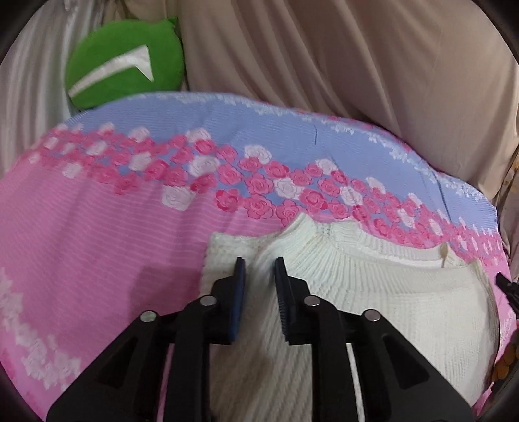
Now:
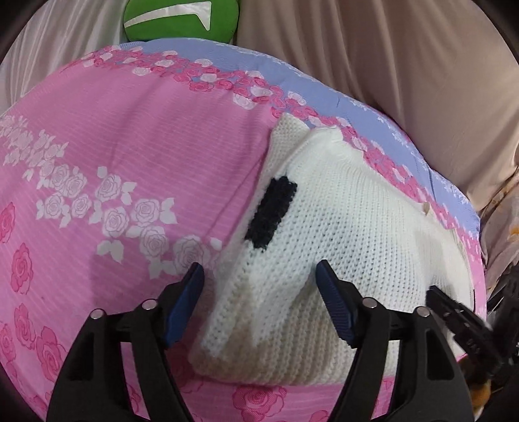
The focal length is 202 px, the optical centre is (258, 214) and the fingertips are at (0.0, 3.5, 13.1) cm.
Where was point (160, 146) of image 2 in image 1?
[86, 312]
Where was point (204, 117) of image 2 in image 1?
[126, 249]
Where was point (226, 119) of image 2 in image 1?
[152, 246]
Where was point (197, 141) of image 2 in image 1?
[117, 305]
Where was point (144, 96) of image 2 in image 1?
[69, 219]
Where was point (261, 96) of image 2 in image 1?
[203, 176]
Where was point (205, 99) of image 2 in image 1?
[129, 209]
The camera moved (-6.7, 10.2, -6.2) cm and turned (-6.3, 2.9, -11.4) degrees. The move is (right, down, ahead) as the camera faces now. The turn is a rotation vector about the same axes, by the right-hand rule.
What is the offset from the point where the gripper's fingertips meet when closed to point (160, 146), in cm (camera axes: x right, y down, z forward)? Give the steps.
In image 1: (86, 312)
Lens distortion: too large to triangulate
Depth ~ 16.9 cm
Right of the camera ~ -9.3 cm
Down from the camera ~ -6.5 cm
From the fingertips = (right, down, depth) - fingertips = (-9.3, -6.5, 16.9) - (0.0, 3.5, 13.1) = (-9.3, -10.0, 3.8) cm
Between the fingers? no
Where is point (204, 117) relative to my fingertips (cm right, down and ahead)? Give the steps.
In image 1: (126, 249)
Lens distortion: too large to triangulate
Depth ~ 21.0 cm
Right of the camera ~ -6.2 cm
Down from the camera ~ -11.3 cm
From the fingertips = (right, down, depth) - fingertips = (-6.2, -11.3, 21.0) - (0.0, 3.5, 13.1) = (-6.2, -14.8, 7.9) cm
Between the fingers? no
